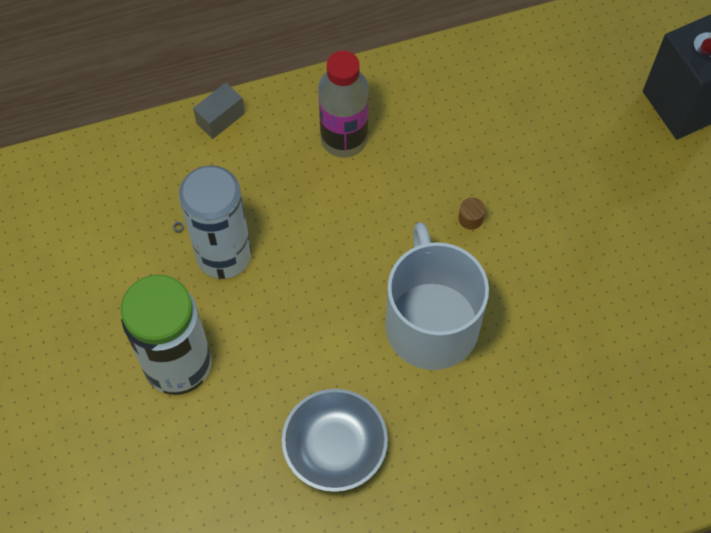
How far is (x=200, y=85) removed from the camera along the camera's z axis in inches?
89.12

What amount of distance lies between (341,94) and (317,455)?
0.330 m

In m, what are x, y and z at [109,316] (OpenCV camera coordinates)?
(-0.231, 0.047, 1.151)

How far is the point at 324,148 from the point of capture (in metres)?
1.225

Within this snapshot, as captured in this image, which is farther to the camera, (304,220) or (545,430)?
(304,220)

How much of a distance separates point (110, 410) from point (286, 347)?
0.169m

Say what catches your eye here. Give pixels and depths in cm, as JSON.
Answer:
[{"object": "bowl", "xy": [334, 440], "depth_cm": 109.7}, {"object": "mug", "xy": [435, 303], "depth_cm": 115.2}]

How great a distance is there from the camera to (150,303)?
1.004m

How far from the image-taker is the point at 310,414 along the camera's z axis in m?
1.103

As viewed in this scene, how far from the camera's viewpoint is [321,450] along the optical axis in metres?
1.093

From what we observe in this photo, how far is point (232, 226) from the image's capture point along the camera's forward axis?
1.076 meters

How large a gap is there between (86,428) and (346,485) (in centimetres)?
24.2

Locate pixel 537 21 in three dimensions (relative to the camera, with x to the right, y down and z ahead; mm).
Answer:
(192, -258, 1290)

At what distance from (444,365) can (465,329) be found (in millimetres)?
77

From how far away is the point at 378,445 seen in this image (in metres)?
1.086

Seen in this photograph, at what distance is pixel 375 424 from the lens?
1.094m

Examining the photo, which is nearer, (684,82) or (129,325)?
(129,325)
